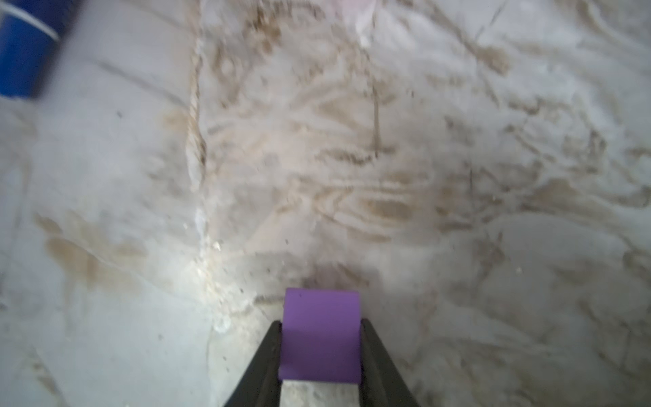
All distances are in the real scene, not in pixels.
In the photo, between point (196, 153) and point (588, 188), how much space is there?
208mm

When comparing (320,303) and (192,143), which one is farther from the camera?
(192,143)

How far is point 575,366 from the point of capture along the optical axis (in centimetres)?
11.4

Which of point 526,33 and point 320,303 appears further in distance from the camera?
point 526,33

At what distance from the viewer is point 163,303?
112 mm

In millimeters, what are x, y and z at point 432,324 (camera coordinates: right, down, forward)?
(56, 58, 114)

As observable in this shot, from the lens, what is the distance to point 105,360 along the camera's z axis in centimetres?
10.9

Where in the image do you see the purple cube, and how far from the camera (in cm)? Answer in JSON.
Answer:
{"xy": [320, 338], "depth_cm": 8.2}

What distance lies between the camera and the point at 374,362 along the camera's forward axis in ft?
0.230

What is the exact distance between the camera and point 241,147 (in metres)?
0.119

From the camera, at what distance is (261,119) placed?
121 mm

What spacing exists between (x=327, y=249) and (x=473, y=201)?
0.264ft

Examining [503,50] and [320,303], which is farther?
[503,50]

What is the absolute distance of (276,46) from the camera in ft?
0.409

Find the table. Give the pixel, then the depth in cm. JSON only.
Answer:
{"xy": [458, 141], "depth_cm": 12.2}

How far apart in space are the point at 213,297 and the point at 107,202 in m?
0.070

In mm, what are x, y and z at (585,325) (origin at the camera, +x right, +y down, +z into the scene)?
(134, 59, 116)

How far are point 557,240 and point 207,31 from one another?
21.4 cm

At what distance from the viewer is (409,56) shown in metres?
0.126
